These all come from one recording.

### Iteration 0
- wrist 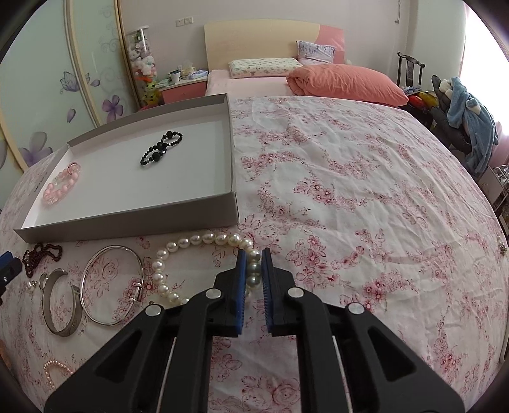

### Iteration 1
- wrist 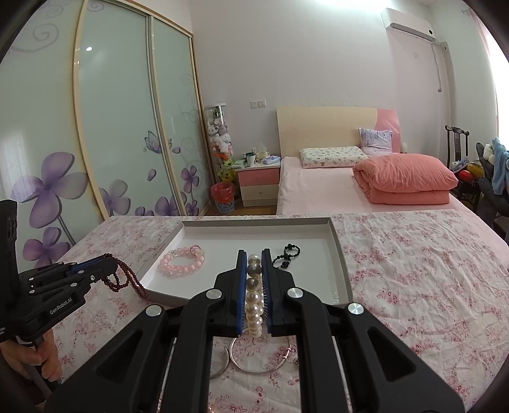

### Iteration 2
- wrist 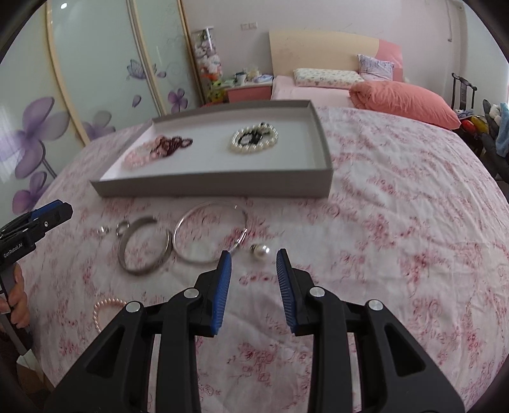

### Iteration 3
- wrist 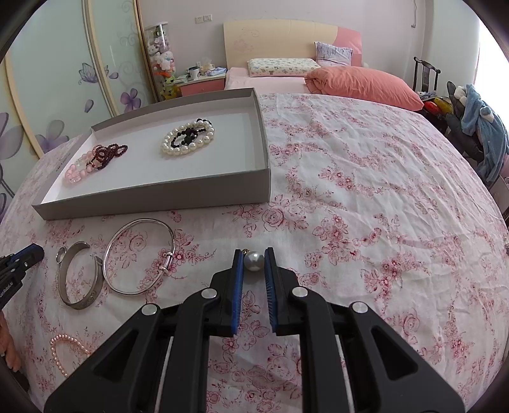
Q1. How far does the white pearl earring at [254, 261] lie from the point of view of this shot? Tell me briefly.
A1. About 11.9 cm from the camera.

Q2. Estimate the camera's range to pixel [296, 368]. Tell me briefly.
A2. Roughly 8.2 cm.

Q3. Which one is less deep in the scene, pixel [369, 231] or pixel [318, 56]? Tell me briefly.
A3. I'd say pixel [369, 231].

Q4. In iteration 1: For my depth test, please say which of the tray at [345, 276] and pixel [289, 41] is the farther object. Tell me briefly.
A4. Looks like pixel [289, 41].

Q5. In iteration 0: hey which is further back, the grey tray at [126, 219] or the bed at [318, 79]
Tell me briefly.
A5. The bed is more distant.

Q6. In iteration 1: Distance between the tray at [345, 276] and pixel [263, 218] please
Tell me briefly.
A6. 26.2 cm or so.

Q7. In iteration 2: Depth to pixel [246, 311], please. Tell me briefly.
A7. 12.3 cm from the camera.

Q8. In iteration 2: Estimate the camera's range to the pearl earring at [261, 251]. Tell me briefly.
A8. Estimated at 14.9 cm.

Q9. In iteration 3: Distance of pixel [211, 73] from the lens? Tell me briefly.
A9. I'd say 155.6 cm.

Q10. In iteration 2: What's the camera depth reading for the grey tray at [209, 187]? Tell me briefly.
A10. It's about 19.2 cm away.

